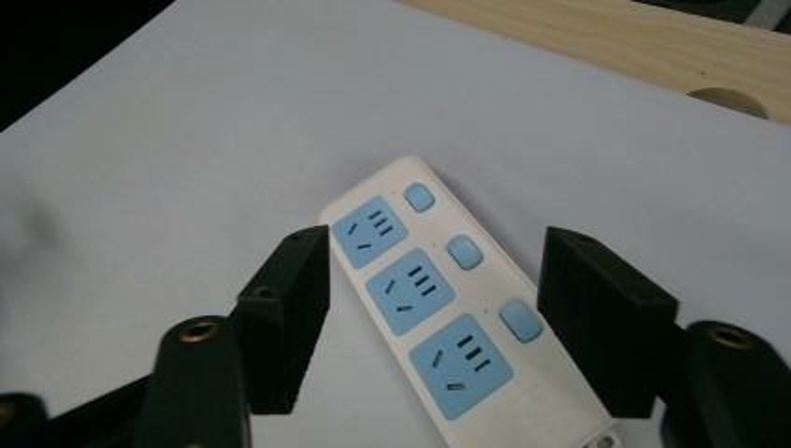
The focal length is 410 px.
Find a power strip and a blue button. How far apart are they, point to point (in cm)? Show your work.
Power strip: pixel (446, 292), depth ≈ 19.2 cm
Blue button: pixel (519, 320), depth ≈ 17.7 cm
Offset in the image plane ≈ 3.1 cm
Depth offset = 19.2 - 17.7 = 1.5 cm
Total distance = √(offset in the image plane² + depth offset²) = √(3.1² + 1.5²) = 3.4 cm
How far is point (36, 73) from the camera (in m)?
0.489
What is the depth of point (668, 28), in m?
0.296
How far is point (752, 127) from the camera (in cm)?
22.1
